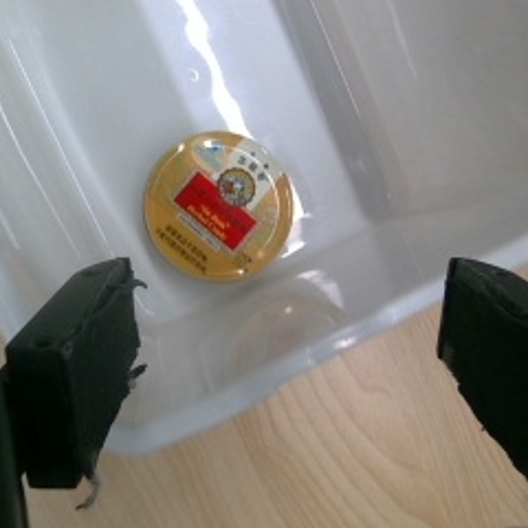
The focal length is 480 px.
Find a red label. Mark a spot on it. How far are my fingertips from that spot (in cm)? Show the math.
Where the fingertips would meet: at (287, 291), depth ≈ 11.2 cm
Red label: at (218, 205), depth ≈ 21.8 cm
Forward = object depth − fingertip depth = 21.8 − 11.2 = 10.6 cm
Right of the fingertips ≈ -2.3 cm
Down from the fingertips ≈ -3.3 cm
Distance = √(forward² + right² + down²) = √(10.6² + (-2.3)² + (-3.3)²) = 11.3 cm
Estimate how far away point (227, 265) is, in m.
0.22
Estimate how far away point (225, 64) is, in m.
0.24
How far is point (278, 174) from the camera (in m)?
0.22
